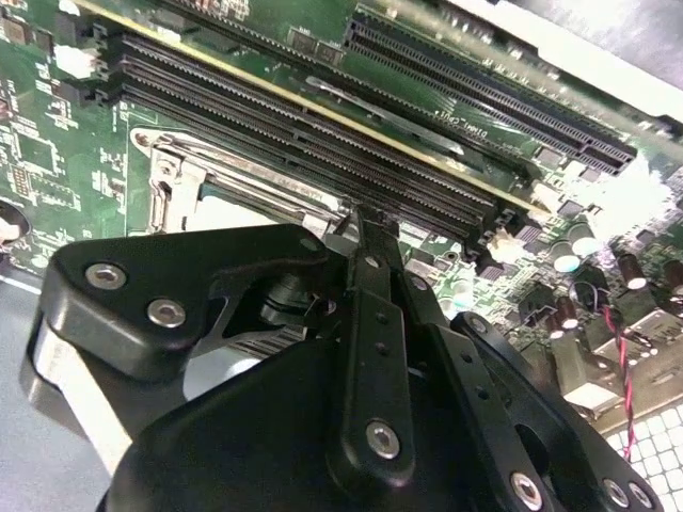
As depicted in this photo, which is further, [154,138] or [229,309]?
[154,138]

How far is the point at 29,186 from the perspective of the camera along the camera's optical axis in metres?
0.186

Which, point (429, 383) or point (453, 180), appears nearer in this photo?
point (429, 383)

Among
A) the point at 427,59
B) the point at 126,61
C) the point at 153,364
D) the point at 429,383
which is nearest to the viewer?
the point at 153,364

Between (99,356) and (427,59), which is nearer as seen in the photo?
(99,356)

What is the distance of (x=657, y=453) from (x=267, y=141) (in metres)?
0.175

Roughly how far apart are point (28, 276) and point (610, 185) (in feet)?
0.912

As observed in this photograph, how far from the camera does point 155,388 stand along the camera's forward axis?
68 millimetres

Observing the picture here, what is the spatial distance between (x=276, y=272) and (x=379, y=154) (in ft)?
0.209

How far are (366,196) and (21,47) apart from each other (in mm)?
128

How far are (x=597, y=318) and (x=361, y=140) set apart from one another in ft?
0.401

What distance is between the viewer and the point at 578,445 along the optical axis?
85 mm

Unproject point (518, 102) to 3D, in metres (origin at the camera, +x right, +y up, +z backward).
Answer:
(0.049, 0.042, -0.116)

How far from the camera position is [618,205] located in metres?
0.141

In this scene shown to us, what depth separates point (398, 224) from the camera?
6.24 inches

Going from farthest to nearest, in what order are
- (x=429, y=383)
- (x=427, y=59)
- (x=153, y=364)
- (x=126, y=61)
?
(x=126, y=61) > (x=427, y=59) > (x=429, y=383) > (x=153, y=364)

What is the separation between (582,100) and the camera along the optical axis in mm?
121

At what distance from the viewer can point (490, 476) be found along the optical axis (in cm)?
6.4

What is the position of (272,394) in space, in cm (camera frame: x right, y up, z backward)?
(-1.1, -2.3, -6.9)

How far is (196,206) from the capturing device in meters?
0.166

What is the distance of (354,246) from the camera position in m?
0.129

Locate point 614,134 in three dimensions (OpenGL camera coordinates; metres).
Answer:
(0.082, 0.036, -0.125)

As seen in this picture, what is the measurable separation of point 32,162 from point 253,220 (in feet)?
0.327
